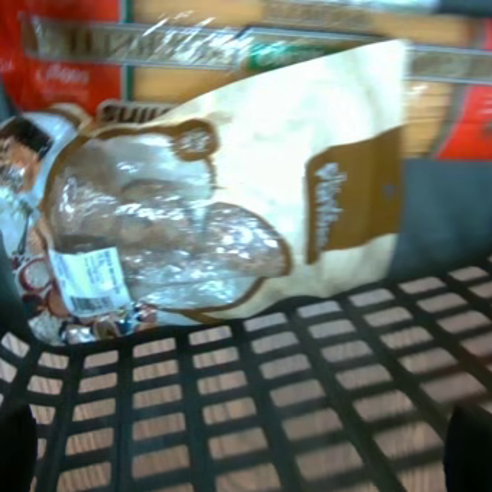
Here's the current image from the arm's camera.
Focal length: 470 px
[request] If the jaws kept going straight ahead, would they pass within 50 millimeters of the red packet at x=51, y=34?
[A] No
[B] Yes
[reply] [A]
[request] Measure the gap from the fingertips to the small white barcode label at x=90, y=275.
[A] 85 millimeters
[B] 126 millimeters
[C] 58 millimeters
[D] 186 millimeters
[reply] [D]
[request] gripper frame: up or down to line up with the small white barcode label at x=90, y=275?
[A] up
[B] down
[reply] [B]
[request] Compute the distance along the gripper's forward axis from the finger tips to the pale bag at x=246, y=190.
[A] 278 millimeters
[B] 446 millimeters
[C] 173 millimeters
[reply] [C]
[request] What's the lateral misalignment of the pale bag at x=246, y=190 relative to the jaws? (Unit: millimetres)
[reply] 7 millimeters right
